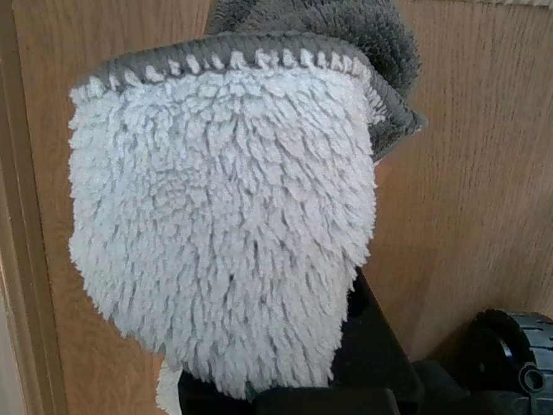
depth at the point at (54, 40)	0.40 metres.
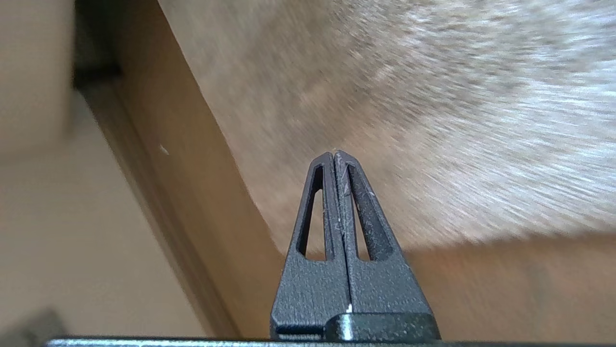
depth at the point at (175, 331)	0.76 metres.
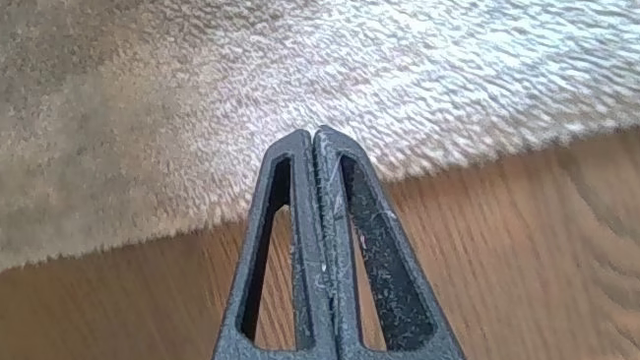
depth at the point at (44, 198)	0.47 metres.
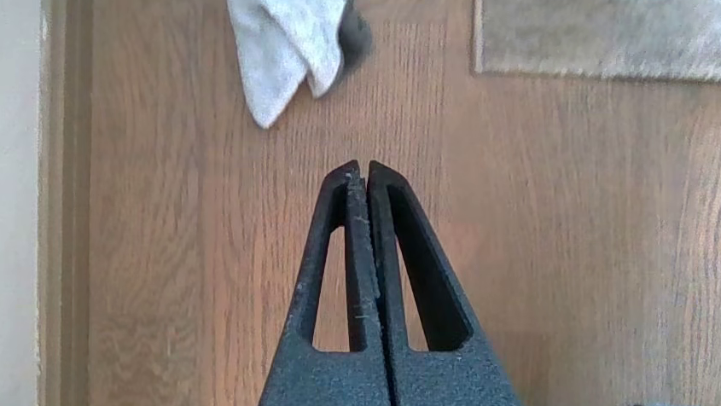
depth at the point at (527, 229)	0.61 metres.
